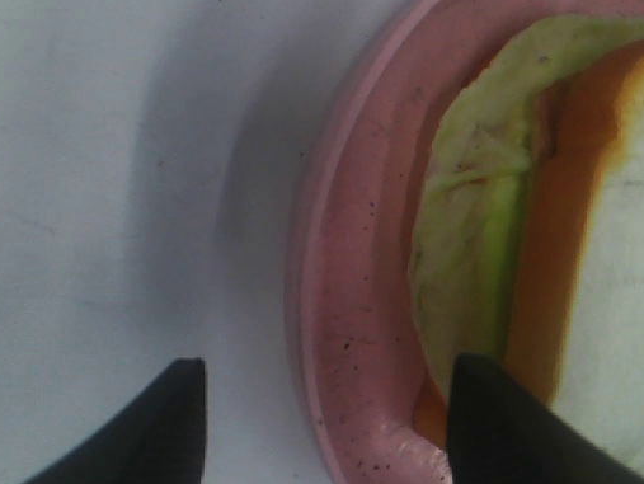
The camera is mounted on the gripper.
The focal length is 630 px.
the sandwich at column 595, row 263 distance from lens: 16.1 cm.
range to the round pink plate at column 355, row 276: 18.4 cm.
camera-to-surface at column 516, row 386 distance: 10.3 cm.
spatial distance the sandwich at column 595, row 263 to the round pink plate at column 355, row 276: 6.4 cm.
